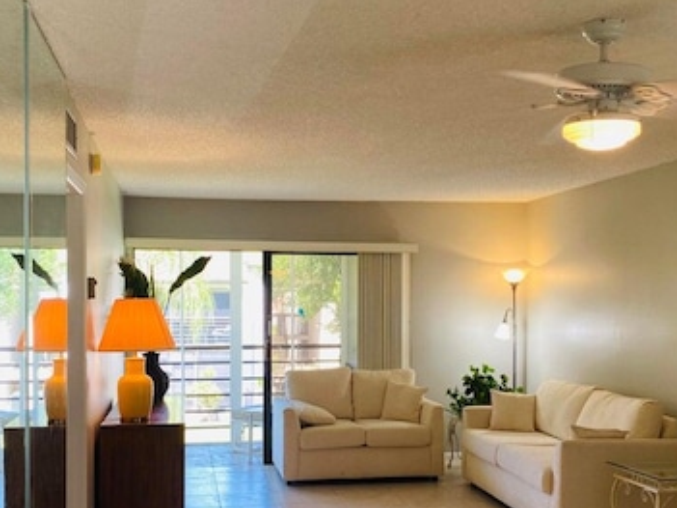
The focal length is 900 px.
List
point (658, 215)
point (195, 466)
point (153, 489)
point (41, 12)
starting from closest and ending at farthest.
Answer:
point (41, 12) → point (153, 489) → point (658, 215) → point (195, 466)

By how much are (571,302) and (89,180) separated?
4.32 m

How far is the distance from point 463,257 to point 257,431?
2780 millimetres

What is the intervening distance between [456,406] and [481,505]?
171 cm

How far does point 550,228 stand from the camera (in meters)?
8.12

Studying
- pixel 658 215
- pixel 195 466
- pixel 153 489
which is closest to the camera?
pixel 153 489

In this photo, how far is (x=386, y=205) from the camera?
8.57 meters

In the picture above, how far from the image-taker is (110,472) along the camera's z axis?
4968mm

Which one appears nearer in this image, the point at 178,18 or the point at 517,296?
the point at 178,18

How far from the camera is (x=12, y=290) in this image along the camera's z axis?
2.47 m

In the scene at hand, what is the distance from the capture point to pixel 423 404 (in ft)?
24.5

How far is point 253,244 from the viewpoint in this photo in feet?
27.4

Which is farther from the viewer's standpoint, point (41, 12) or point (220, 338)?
point (220, 338)

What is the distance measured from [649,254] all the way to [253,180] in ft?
9.72

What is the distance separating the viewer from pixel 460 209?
8.65 m

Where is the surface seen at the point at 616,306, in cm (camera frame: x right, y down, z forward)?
(209, 39, 675)

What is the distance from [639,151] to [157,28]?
350 centimetres

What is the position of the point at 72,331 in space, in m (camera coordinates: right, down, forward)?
(-1.22, 0.36, 4.15)

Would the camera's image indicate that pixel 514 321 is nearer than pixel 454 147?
No

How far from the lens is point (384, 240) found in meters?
8.55

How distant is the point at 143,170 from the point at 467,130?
258 cm

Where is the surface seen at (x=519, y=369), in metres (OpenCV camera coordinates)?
(1.75, 1.11, 8.59)

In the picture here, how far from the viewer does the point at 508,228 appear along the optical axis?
28.5 feet
